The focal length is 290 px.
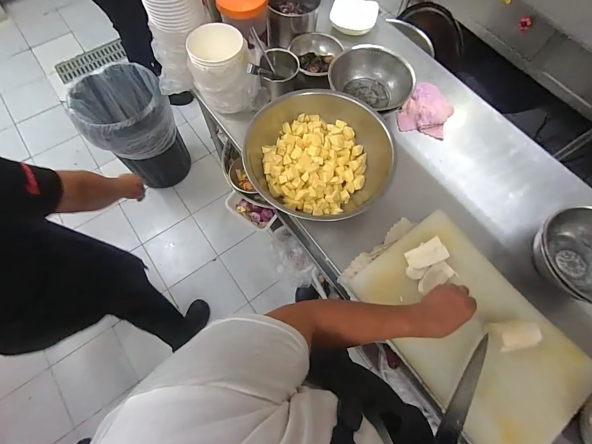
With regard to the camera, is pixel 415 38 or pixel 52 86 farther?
pixel 52 86

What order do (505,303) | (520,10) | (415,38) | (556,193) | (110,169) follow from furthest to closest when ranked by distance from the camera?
(110,169) > (520,10) > (415,38) > (556,193) > (505,303)

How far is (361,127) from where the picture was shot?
802 mm

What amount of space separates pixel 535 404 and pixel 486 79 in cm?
203.5

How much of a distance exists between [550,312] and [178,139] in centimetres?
166.0

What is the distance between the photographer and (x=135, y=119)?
3.996 feet

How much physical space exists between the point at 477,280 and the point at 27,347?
107.0cm

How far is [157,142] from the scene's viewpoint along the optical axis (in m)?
1.385

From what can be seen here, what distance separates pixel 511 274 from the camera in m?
0.730

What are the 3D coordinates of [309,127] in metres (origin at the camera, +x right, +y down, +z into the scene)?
(0.035, -0.244, 0.750)

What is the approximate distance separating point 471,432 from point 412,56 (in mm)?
1030

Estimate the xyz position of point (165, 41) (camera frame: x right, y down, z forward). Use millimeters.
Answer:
(-345, -480, 767)

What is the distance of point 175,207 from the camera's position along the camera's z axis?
168.7 centimetres

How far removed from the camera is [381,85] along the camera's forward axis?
858 mm

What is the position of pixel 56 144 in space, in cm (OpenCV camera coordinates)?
(-158.9, -51.1, 191.3)

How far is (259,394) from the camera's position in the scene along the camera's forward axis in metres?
0.222

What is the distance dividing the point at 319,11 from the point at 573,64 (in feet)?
4.671

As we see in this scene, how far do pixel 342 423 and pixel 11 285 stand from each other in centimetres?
75.7

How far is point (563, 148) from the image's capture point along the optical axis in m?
1.795

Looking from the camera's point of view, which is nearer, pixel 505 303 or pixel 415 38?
pixel 505 303

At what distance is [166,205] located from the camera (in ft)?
5.509

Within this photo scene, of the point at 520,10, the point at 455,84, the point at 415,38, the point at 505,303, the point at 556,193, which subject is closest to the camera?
the point at 505,303

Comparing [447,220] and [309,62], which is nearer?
[447,220]
